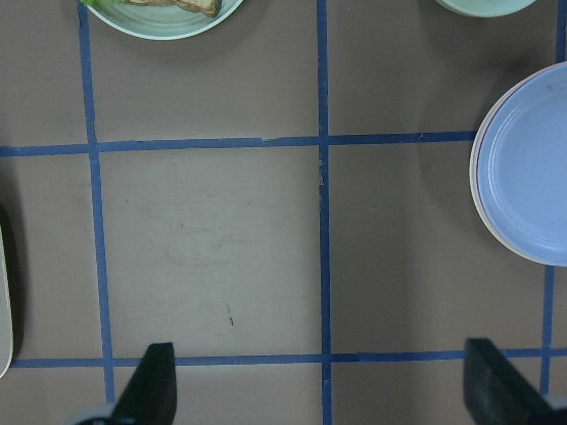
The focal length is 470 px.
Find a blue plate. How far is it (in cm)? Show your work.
Position in the image: (540, 149)
Edge pixels: (539, 74), (539, 262)
Size in the image = 262 - 74 = 188 px
True size: about 18.7 cm
Distance from the camera = focal length * true size / size in the image = 470 * 18.7 / 188 = 46.8 cm
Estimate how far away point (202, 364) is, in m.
0.526
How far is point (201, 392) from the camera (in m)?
0.531
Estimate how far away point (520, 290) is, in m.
0.512
